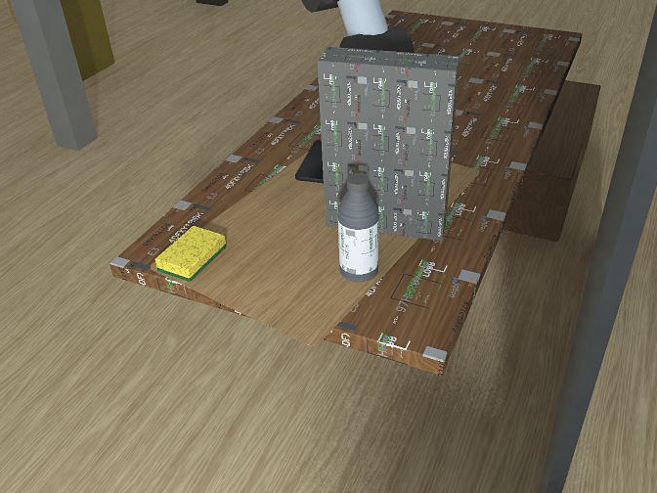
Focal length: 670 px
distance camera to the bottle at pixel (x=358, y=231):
93.0 centimetres
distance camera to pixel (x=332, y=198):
106.1 centimetres
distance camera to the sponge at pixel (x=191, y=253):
101.6 centimetres
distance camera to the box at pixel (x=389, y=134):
96.7 centimetres
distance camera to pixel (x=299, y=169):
122.9 centimetres
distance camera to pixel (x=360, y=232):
93.1 centimetres
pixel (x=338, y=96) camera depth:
95.1 centimetres
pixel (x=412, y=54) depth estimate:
93.4 centimetres
